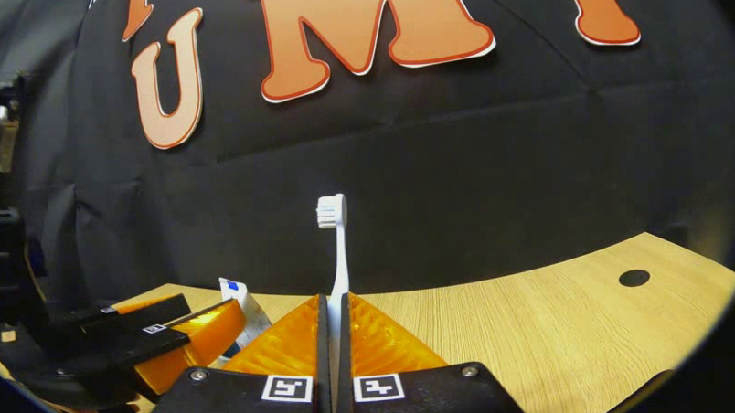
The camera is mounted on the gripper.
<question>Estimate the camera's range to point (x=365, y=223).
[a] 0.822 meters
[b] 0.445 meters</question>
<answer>[b] 0.445 meters</answer>
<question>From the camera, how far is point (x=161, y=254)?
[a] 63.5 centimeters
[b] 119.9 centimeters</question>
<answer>[a] 63.5 centimeters</answer>
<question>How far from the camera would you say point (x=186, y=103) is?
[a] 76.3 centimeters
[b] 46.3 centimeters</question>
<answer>[b] 46.3 centimeters</answer>
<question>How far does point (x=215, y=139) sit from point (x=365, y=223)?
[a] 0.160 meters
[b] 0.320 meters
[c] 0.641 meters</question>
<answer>[b] 0.320 meters</answer>
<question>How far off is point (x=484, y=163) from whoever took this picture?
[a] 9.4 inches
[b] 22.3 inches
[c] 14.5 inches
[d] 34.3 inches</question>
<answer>[c] 14.5 inches</answer>
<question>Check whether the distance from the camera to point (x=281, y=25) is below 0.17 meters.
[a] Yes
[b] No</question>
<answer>[b] No</answer>
